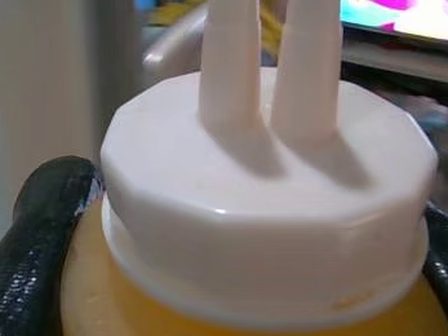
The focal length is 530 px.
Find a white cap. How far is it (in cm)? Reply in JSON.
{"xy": [227, 167], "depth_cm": 5.9}
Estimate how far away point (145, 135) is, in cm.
6.3
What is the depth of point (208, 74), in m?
0.063
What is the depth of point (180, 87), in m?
0.075
